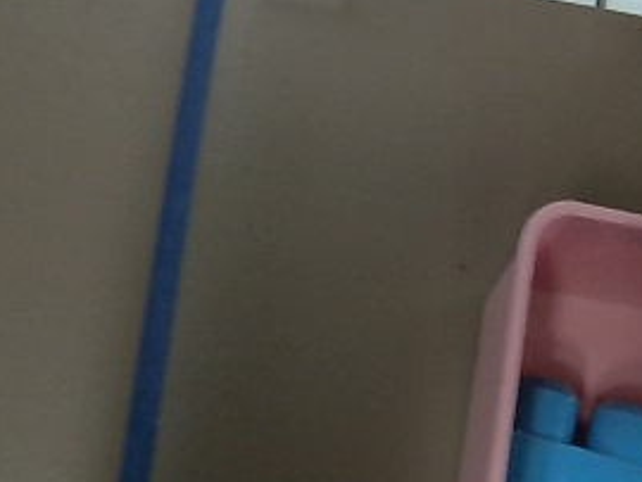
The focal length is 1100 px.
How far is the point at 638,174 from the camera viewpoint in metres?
0.408

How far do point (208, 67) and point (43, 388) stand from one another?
0.411 ft

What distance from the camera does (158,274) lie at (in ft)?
1.308

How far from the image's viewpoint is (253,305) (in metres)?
0.398

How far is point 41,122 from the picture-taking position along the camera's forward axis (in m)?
0.405

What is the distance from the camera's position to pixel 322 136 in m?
0.407

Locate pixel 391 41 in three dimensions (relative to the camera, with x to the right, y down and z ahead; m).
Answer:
(0.026, -0.075, 0.413)

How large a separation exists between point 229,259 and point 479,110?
10.7 centimetres

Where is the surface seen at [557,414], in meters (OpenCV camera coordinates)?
(0.079, 0.058, 0.363)

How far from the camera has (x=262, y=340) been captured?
1.298 ft

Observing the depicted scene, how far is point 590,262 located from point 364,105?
0.110 metres

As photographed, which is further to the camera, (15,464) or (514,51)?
(514,51)

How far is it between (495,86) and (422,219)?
0.059 metres

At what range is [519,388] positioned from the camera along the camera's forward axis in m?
0.367

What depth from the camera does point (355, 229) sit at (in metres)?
0.402

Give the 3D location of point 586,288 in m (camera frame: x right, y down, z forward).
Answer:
(0.093, 0.017, 0.383)

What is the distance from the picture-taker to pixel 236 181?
1.326 feet

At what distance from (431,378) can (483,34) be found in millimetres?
132

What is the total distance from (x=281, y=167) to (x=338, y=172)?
21 mm
